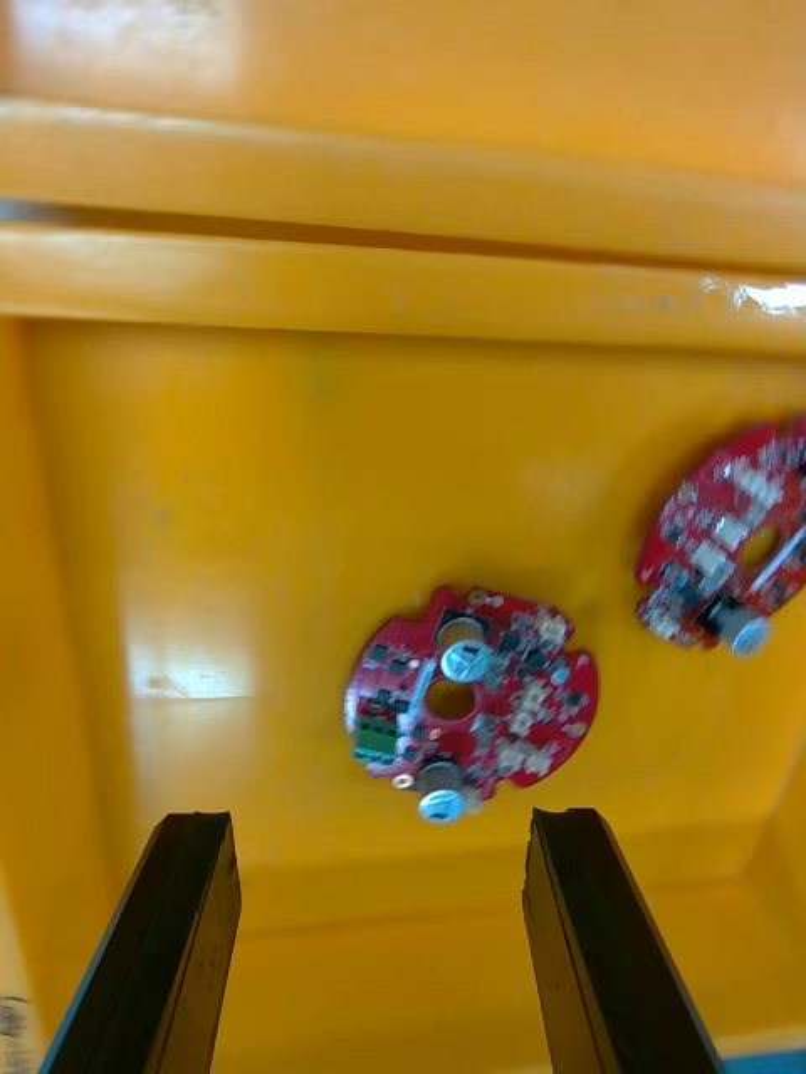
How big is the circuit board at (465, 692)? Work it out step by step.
Physical size ≈ 9.1 cm
Opposite edges: (353, 673), (592, 715)
Apparent size = √((592 − 353)² + (715 − 673)²) = 243 px
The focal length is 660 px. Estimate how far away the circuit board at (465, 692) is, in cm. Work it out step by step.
Depth = focal length × physical size / apparent size = 660 × 9.1 / 243 = 24.7 cm
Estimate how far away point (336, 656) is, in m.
0.232
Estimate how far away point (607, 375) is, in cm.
20.3
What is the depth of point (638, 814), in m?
0.298
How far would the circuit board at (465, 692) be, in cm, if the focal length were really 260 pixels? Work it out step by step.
Depth = focal length × physical size / apparent size = 260 × 9.1 / 243 = 9.7 cm
